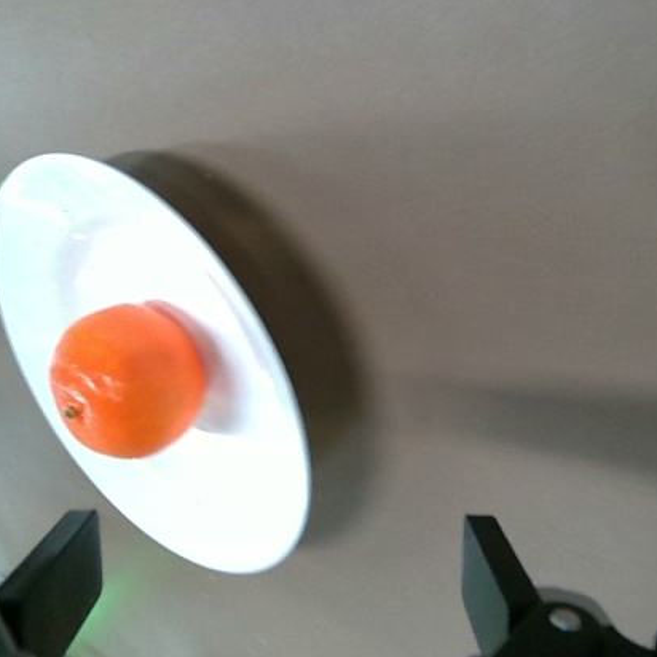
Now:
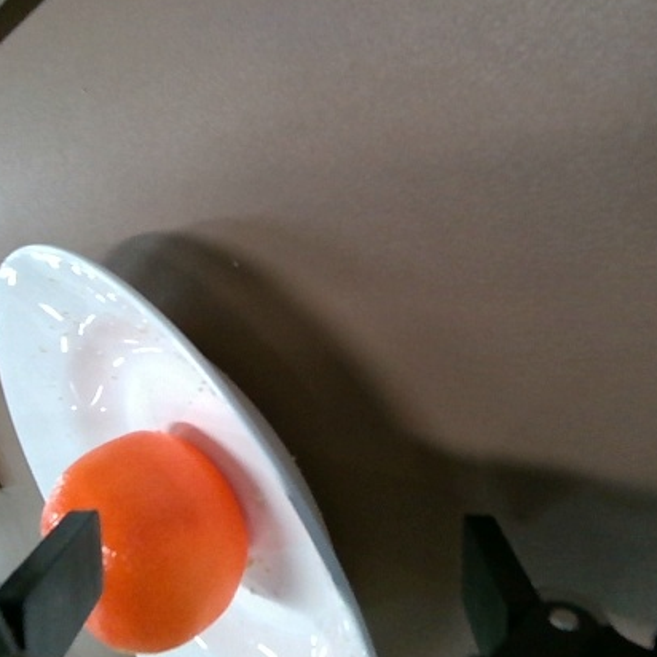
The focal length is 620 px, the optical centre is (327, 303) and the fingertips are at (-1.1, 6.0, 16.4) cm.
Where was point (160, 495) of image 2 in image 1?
[144, 342]
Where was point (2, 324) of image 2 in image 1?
[0, 220]
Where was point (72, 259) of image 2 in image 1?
[89, 164]
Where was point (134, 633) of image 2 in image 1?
[125, 440]
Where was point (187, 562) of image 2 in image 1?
[165, 391]
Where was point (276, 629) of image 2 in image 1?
[221, 451]
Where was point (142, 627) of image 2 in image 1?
[131, 436]
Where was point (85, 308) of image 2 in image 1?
[82, 207]
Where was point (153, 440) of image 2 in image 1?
[136, 309]
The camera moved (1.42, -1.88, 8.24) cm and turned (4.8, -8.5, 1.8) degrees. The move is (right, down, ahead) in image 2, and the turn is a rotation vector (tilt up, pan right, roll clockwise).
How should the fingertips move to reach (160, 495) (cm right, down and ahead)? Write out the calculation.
In image 1: (144, 342)
Lens distortion: small
With the camera's turn undone = (144, 342) rotated by (-4.8, 8.5, -1.8) degrees = (241, 397)
Parallax in y = 397 - 495 = -98 px
Pixels from centre = 397 - 303 = 94 px
Depth = (focal length * move down - pixels from centre * move ahead) / parallax = (620 * (-1.88) - 94 * 8.24) / (-98) = (-1165.6 - 774.56) / (-98) = -1940.16 / (-98) = 19.8 cm
Right of the camera = (x - centre x) * depth / focal length = (160 - 327) * 19.8 / 620 = -5.3 cm
Down from the camera = (y - centre y) * depth / focal length = (495 - 303) * 19.8 / 620 = 6.1 cm
Offset = (right, down, depth) - fingertips = (-5.3, 6.1, 19.8) - (-1.1, 6.0, 16.4) = (-4.2, 0.1, 3.4) cm
Between the fingers? no
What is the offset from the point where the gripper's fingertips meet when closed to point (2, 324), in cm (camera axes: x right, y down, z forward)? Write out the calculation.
In image 1: (0, 220)
Lens distortion: small
With the camera's turn undone = (0, 220) rotated by (-4.8, 8.5, -1.8) degrees = (110, 284)
Parallax in x = 110 - 2 = 108 px
Pixels from centre = 110 - 327 = -217 px
Depth = (focal length * move right - pixels from centre * move ahead) / parallax = (620 * 1.42 - (-217) * 8.24) / 108 = (880.4 - (-1788.08)) / 108 = 2668.48 / 108 = 24.7 cm
Right of the camera ≈ -13.1 cm
Down from the camera ≈ 0.8 cm
Offset = (right, down, depth) - fingertips = (-13.1, 0.8, 24.7) - (-1.1, 6.0, 16.4) = (-12.0, -5.2, 8.3) cm
Between the fingers? no
